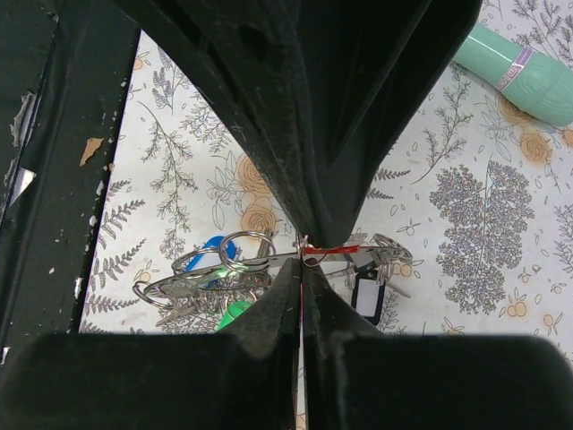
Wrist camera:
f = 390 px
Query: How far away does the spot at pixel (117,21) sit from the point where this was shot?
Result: 330 mm from the camera.
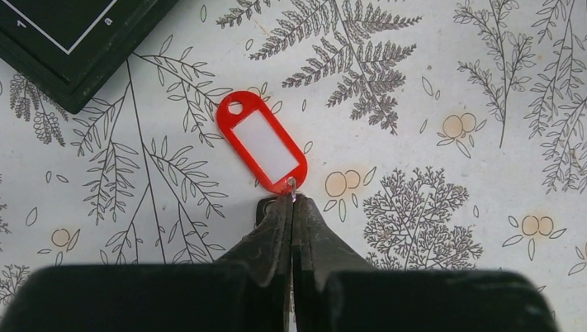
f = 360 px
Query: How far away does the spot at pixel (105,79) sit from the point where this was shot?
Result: 128 mm from the camera.
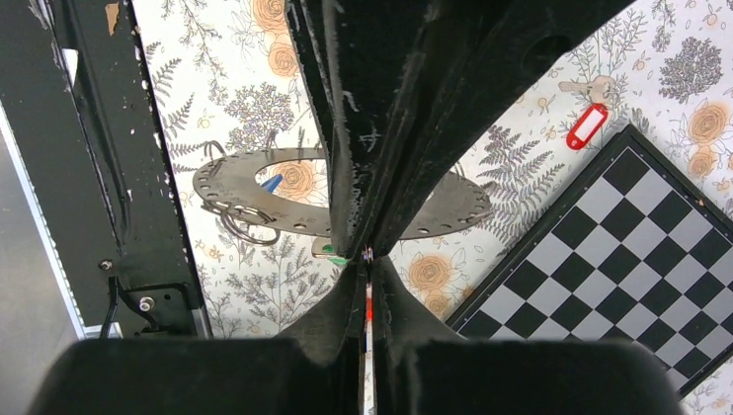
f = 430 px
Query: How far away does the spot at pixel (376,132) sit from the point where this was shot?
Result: 88 mm from the camera.
